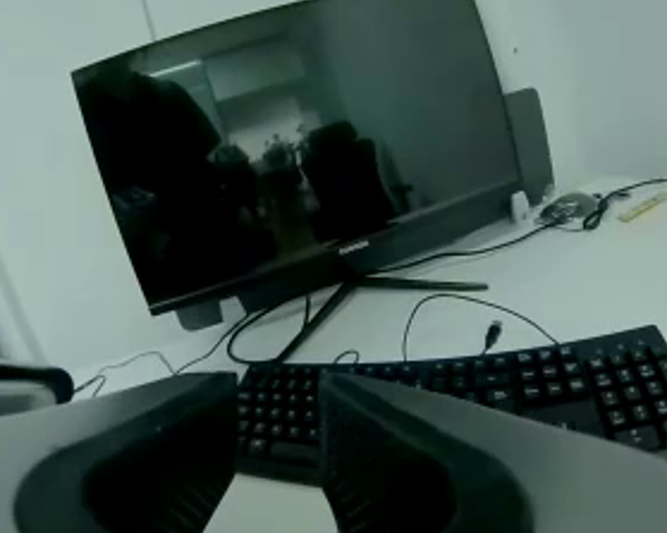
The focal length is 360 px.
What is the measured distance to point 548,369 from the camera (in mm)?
308

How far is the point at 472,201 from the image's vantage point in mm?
556

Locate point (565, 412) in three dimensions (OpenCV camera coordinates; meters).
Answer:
(0.186, 0.120, 0.271)

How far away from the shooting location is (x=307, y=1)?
16.46 inches

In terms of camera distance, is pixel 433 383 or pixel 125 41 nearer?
pixel 433 383

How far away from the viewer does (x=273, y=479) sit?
1.040 feet

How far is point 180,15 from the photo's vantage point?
1.868 ft

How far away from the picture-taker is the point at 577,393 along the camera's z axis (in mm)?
279

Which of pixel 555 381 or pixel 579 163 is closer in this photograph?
pixel 555 381

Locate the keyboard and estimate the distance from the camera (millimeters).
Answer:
(536, 381), 304 millimeters

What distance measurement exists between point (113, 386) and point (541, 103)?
3.334 feet

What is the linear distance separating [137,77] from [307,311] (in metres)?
0.445

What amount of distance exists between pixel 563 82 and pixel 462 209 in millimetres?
516

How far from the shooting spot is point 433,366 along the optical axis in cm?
36.1

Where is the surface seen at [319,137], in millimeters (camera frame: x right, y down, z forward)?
(-17, -176, 475)

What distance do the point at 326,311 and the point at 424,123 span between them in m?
0.323

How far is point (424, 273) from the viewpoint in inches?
24.80

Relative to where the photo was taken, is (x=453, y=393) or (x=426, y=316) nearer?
(x=453, y=393)
